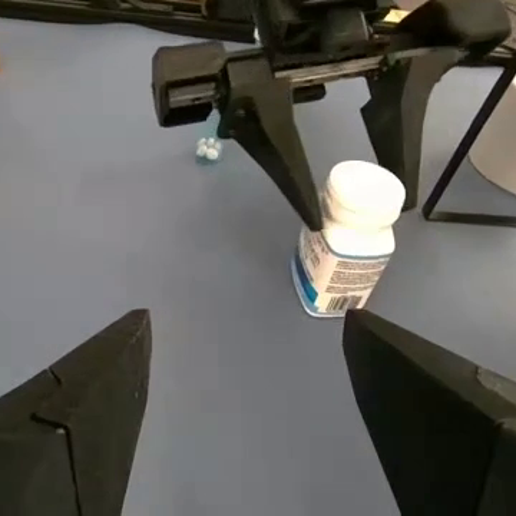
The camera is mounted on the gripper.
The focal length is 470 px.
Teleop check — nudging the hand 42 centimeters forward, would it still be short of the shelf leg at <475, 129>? no
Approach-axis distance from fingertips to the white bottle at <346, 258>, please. about 12.6 centimeters
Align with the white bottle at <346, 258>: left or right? right
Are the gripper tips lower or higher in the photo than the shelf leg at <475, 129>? lower
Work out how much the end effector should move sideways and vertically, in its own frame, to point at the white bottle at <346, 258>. 5.6 centimeters to the right, 2.9 centimeters down
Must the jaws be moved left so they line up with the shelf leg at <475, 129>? no
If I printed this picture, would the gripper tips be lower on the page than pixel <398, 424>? no
